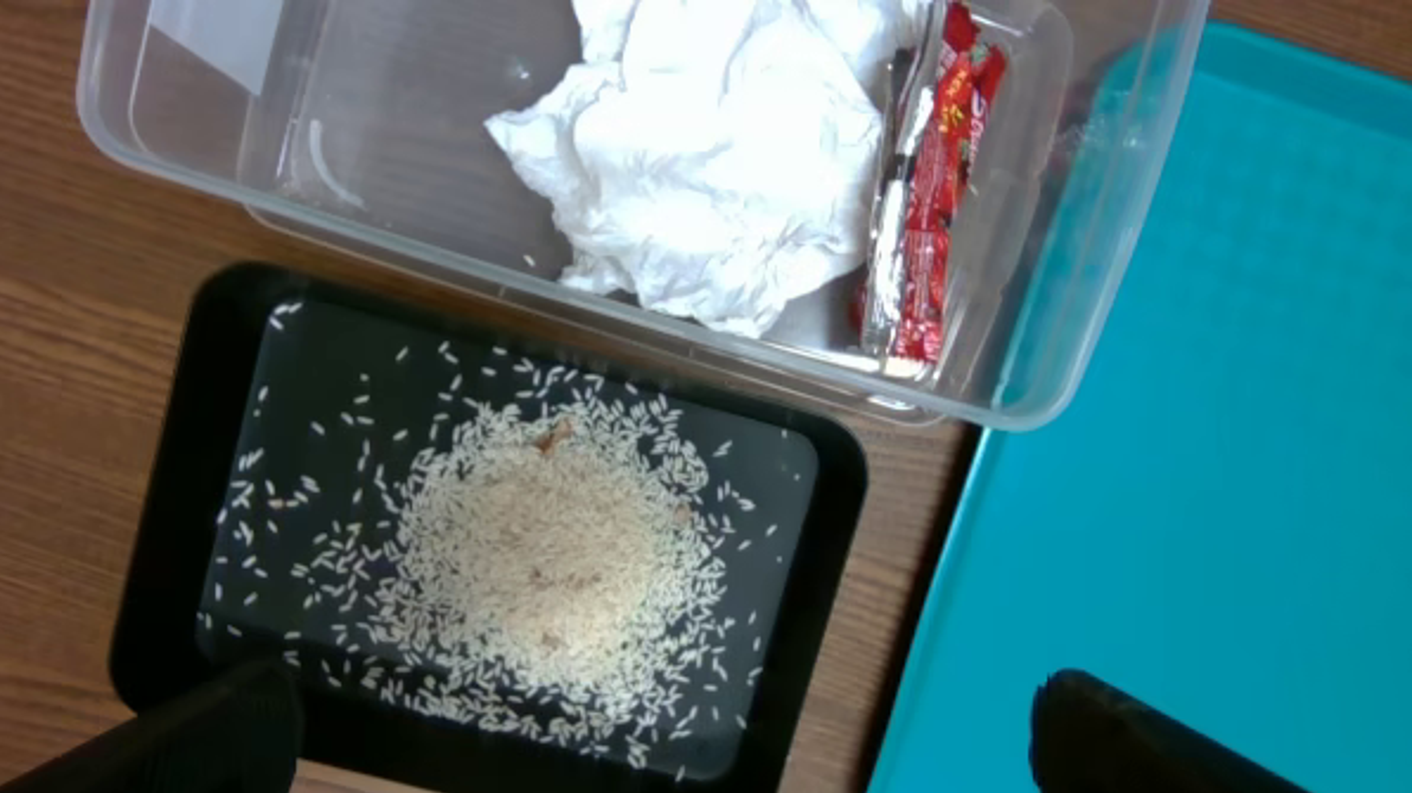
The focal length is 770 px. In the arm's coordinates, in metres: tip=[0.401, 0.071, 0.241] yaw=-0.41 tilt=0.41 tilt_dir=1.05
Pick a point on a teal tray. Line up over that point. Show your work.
Teal tray: at (1185, 552)
Going straight down, the gripper lands at: (642, 478)
Error right in the image ≈ 0.248 m
Error up in the image ≈ -0.033 m
Image right, in the arm's axes = (cos(yaw), sin(yaw)) = (cos(-0.41), sin(-0.41)) = (0.917, -0.399)
Image up, in the arm's axes = (-sin(yaw), cos(yaw)) = (0.399, 0.917)
Move = error right · image right + error up · image up = 0.248 · (0.917, -0.399) + (-0.033) · (0.399, 0.917) = (0.214, -0.129) m
New position = tip + move = (0.401, 0.071) + (0.214, -0.129) = (0.615, -0.058) m
Length of the move = √(0.214² + (-0.129)²) = 0.250 m
Lined up to begin with (within 0.02 m)? 0.250 ≥ 0.02, so no
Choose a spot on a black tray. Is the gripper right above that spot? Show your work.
Black tray: at (318, 353)
Going straight down, the gripper lands at: (642, 478)
Error right in the image ≈ -0.140 m
Error up in the image ≈ 0.053 m
Image right, in the arm's axes = (cos(yaw), sin(yaw)) = (cos(-0.41), sin(-0.41)) = (0.917, -0.399)
Image up, in the arm's axes = (-sin(yaw), cos(yaw)) = (0.399, 0.917)
Move = error right · image right + error up · image up = -0.140 · (0.917, -0.399) + 0.053 · (0.399, 0.917) = (-0.107, 0.104) m
New position = tip + move = (0.401, 0.071) + (-0.107, 0.104) = (0.294, 0.175) m
Length of the move = √((-0.107)² + 0.104²) = 0.149 m
Lined up (within 0.02 m)? 0.149 ≥ 0.02, so no
